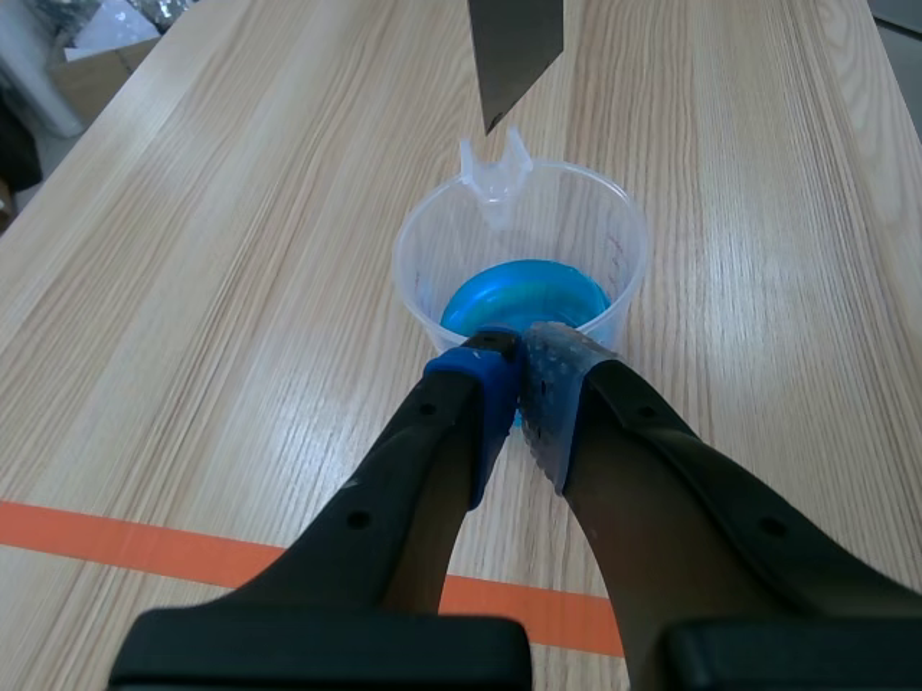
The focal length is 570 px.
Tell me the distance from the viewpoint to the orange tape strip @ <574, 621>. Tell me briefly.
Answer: It's roughly 8.4 inches from the lens.
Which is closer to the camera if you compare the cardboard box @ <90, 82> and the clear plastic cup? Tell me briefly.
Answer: The clear plastic cup is closer to the camera.
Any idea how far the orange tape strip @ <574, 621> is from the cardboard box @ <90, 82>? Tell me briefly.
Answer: It's about 87.1 inches.
